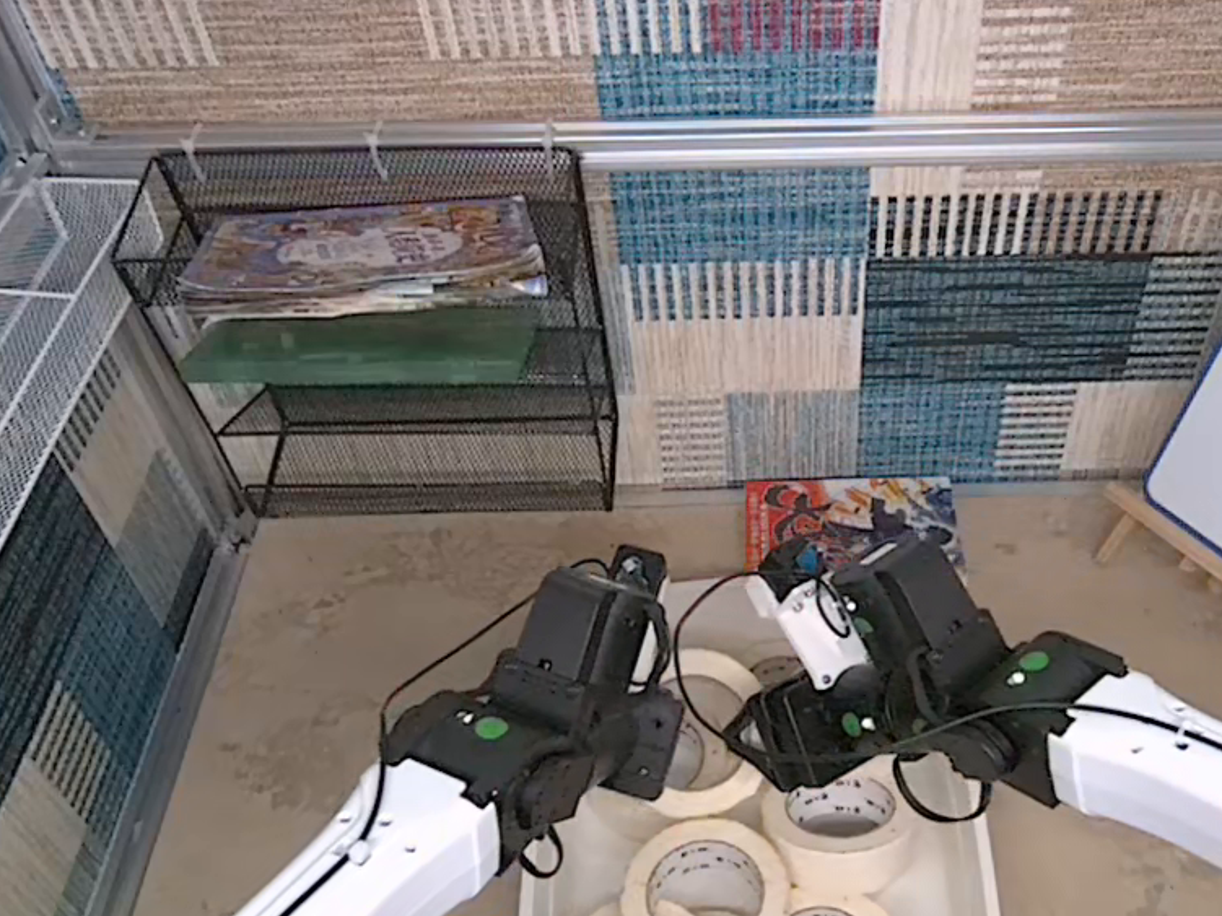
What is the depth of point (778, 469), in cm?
126.0
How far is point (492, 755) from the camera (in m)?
0.580
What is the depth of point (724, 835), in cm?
86.9
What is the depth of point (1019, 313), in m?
1.130
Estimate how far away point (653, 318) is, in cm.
112.7
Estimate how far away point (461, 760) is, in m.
0.580
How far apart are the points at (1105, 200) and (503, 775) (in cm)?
75.9
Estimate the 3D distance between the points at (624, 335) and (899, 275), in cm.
25.7
